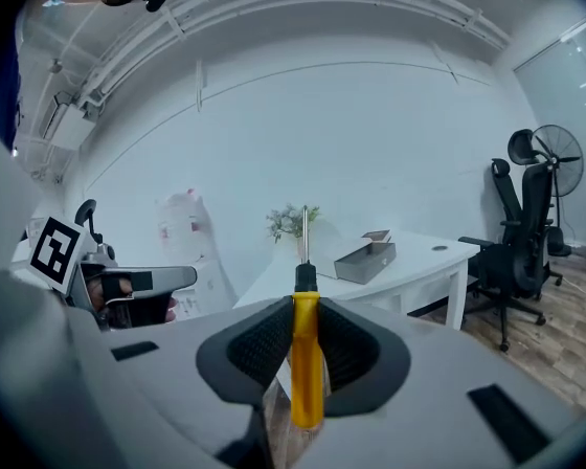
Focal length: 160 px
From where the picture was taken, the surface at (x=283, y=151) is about 100.9 cm away.
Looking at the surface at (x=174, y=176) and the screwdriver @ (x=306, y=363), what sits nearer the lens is the screwdriver @ (x=306, y=363).
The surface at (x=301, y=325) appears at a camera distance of 10.4 cm.
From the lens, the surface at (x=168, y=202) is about 89.4 cm away.
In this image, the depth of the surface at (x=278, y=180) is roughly 103.7 cm.
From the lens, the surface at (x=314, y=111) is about 94.4 cm away.
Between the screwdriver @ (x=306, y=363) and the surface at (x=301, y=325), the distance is 3.2 cm.
